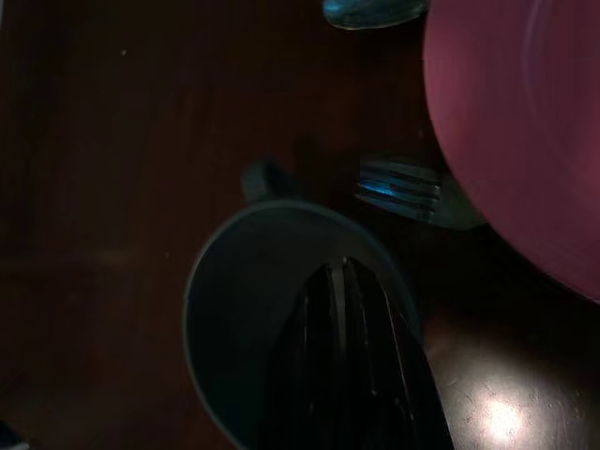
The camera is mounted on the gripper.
* **the fork tines at [398, 184] z distance from camera:** 17.8 cm.
* **the point at [162, 117] z distance from camera:** 26.3 cm.
* **the point at [523, 409] z distance from camera:** 15.7 cm.
* **the point at [265, 172] z distance from camera:** 15.2 cm.
* **the point at [492, 406] z distance from camera:** 16.3 cm.
* **the point at [123, 160] z distance from camera:** 28.3 cm.
* **camera depth of the point at [129, 141]:** 28.0 cm.
* **distance from camera to the point at [140, 245]:** 27.2 cm.
